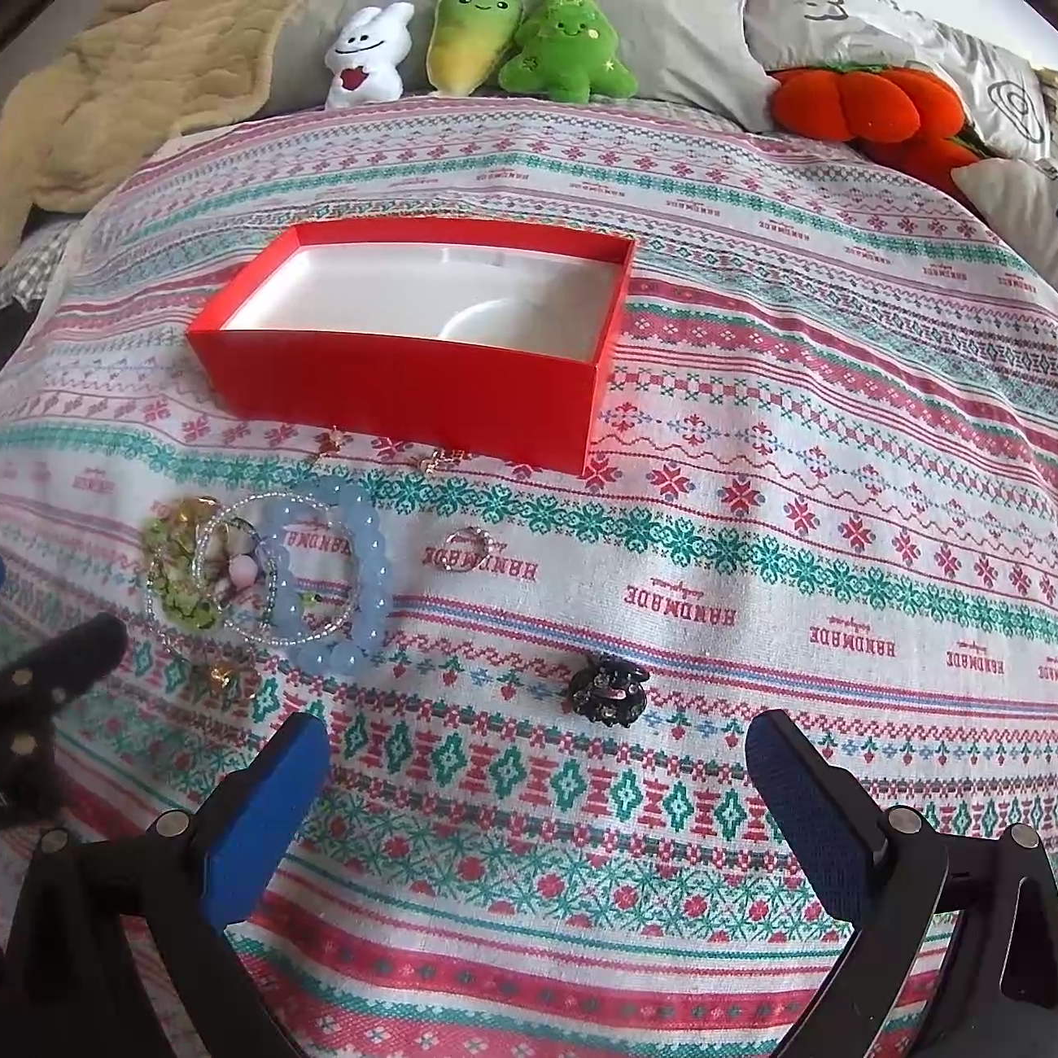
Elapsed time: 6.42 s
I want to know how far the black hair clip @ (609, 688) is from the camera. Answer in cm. Around 14.7 cm.
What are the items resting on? They are resting on a patterned cloth with rows of red, green and blue designs.
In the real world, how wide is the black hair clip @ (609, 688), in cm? Around 2.5 cm.
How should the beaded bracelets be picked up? Gently, one at a time, without tugging.
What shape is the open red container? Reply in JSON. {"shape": "rectangular"}
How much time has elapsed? The elapsed time is 6.42 s.
